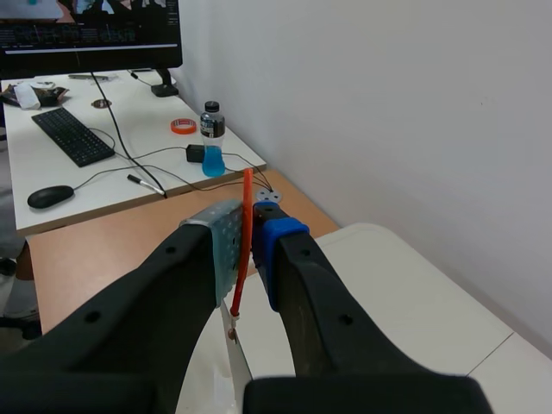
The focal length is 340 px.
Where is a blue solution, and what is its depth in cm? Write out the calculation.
Pixel: (213, 163)
Opposite edges: (213, 146), (213, 176)
Size in pixels = 176 − 146 = 30 px
Real size ≈ 9.2 cm
Depth = focal length × real size / size in pixels = 340 × 9.2 / 30 = 104.3 cm
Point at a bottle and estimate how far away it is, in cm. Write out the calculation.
Pixel: (213, 128)
Opposite edges: (212, 101), (213, 176)
Size in pixels = √((213 − 212)² + (176 − 101)²) = 75 px
Real size ≈ 22.4 cm
Depth = focal length × real size / size in pixels = 340 × 22.4 / 75 = 101.5 cm
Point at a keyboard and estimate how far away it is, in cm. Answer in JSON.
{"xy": [78, 141], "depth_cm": 105.9}
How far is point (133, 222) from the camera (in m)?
0.849
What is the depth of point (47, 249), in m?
0.755
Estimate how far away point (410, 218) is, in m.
0.717
